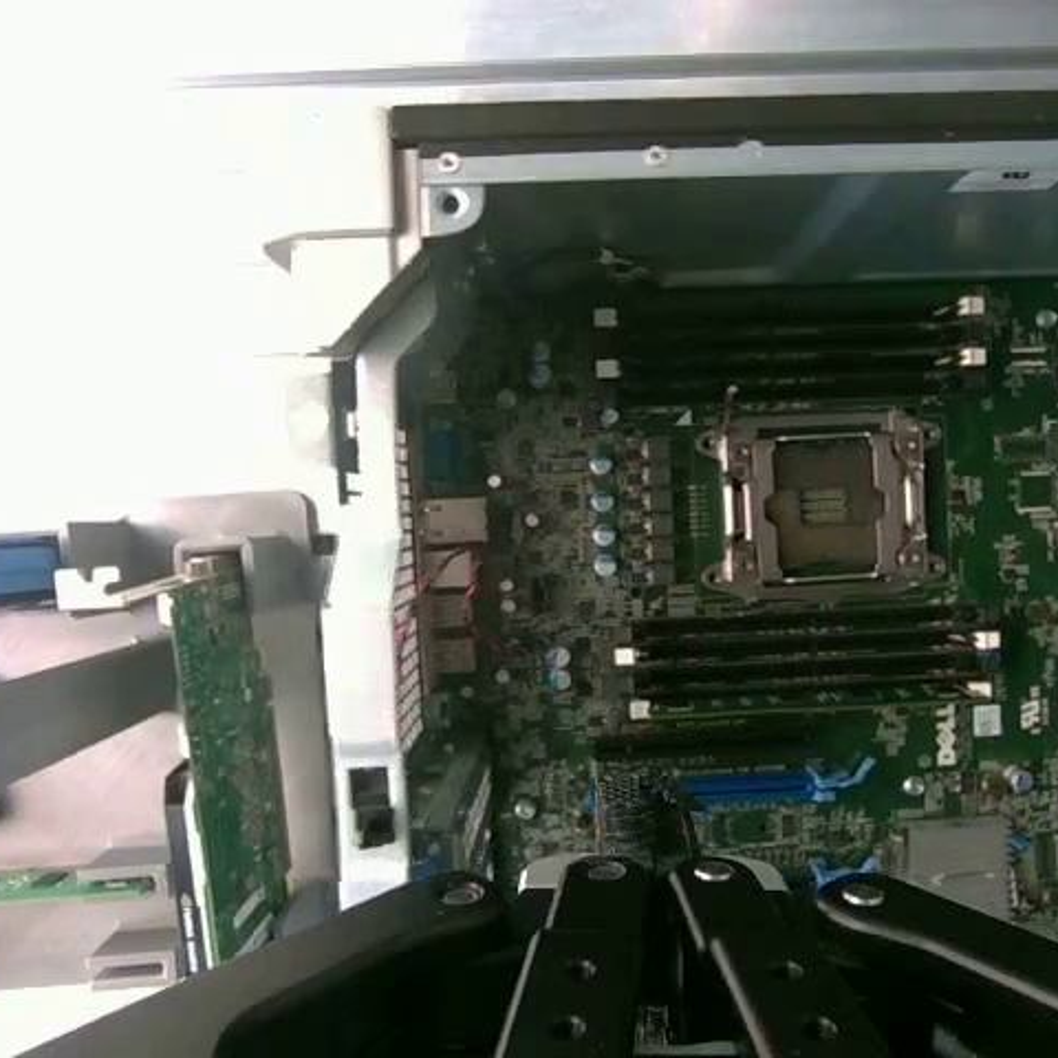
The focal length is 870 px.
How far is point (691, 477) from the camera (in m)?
0.360
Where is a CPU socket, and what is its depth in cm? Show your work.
Location: (823, 490)
Edge pixels: (723, 511), (921, 503)
Apparent size = sqrt((921 - 723)^2 + (511 - 503)^2) = 198 px
Physical size: about 8.3 cm
Depth = focal length * physical size / apparent size = 870 * 8.3 / 198 = 36.5 cm
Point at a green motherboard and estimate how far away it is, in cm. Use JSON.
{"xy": [794, 560], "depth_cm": 36.0}
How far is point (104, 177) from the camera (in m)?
0.367
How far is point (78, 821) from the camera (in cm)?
36.9
